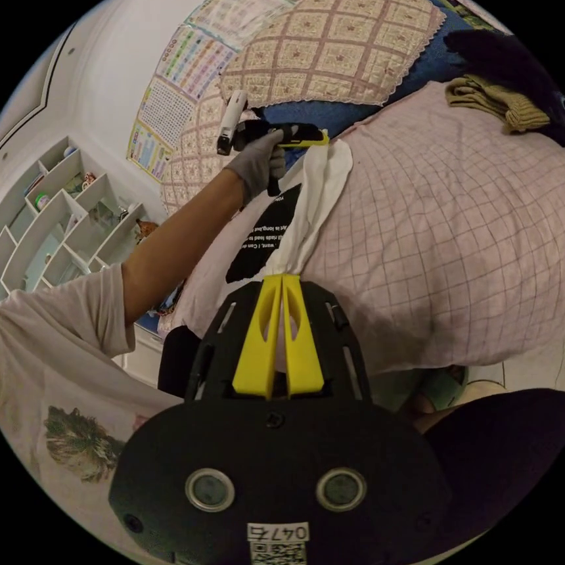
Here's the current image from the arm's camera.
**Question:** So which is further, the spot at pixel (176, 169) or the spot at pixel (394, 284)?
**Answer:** The spot at pixel (176, 169).

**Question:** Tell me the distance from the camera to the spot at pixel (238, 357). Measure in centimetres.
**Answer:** Approximately 6.9 centimeters.

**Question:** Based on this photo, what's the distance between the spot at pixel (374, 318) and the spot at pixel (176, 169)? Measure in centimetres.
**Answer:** Approximately 136.2 centimeters.

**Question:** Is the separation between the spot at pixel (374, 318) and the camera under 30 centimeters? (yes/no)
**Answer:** Yes.

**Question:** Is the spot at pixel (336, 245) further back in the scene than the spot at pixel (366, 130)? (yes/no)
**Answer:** No.

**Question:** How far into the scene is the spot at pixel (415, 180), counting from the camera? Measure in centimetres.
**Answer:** Approximately 18.0 centimeters.

